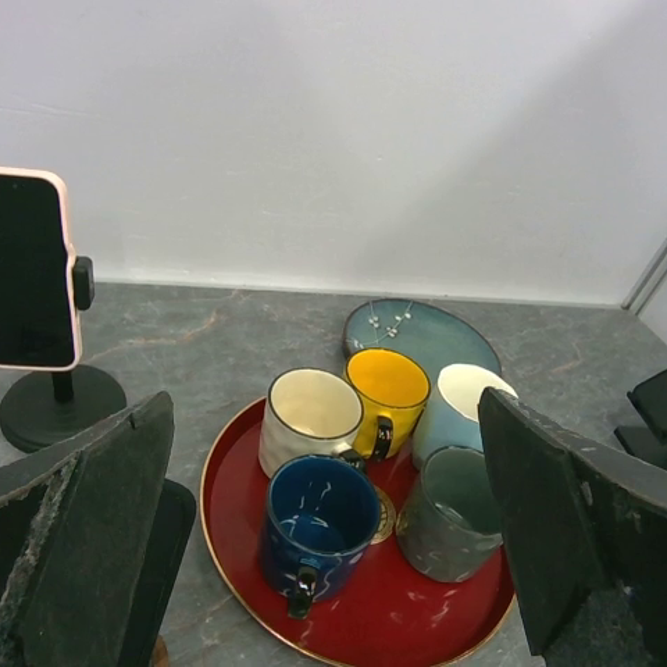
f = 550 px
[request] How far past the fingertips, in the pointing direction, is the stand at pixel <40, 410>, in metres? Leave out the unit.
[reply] 0.188
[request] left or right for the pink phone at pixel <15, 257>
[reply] left
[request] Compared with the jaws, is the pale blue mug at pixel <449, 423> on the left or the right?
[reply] right
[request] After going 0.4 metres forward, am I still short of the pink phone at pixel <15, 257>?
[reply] No
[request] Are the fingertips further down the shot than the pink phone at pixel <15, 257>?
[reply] Yes
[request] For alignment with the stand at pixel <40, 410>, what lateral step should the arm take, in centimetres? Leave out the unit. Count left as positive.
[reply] 26.9
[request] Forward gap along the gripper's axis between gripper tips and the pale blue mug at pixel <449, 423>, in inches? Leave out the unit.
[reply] 6.9
